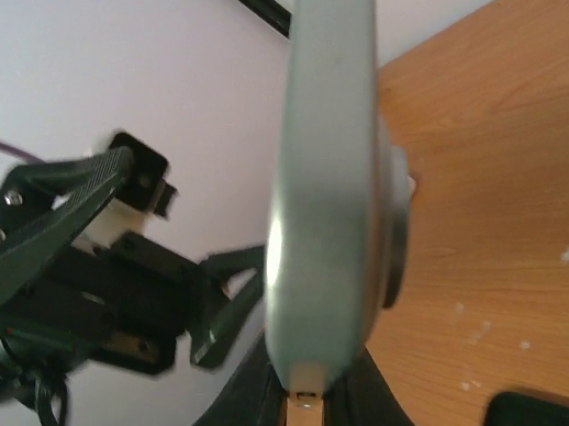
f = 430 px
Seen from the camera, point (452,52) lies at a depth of 22.8 inches.
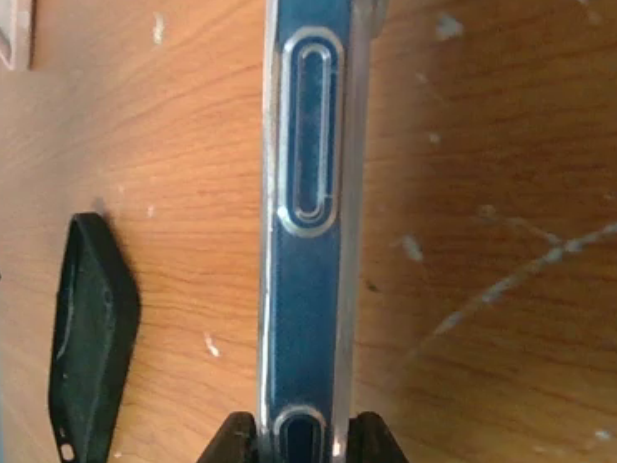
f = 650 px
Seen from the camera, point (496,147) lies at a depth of 4.8 inches.
